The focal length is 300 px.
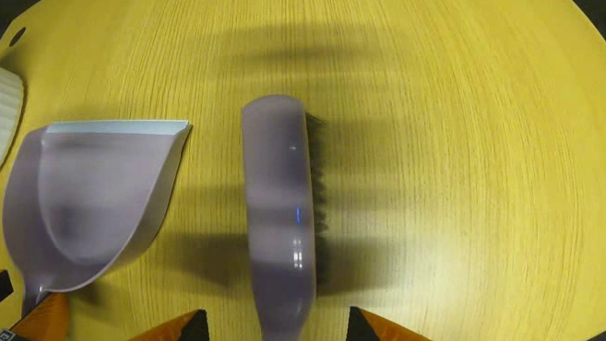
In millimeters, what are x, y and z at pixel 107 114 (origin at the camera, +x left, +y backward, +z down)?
(153, -196, -56)

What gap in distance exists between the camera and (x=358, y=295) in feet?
0.55

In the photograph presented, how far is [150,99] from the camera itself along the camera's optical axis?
19.3 cm

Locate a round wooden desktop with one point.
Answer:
[462,141]

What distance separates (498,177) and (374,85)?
10.8cm

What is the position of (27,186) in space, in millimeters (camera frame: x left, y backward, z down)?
(246, -179, 7)

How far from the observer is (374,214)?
0.17 m

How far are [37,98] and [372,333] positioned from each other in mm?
366

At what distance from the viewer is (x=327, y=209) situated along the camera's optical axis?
0.575ft

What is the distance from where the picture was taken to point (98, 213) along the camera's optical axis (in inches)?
7.28

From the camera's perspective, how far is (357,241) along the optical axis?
0.17 metres

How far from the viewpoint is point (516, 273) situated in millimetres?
159

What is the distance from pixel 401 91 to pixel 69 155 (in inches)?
10.27

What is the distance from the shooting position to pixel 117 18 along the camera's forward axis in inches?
8.13

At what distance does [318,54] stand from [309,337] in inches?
8.37

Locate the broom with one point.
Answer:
(280,232)
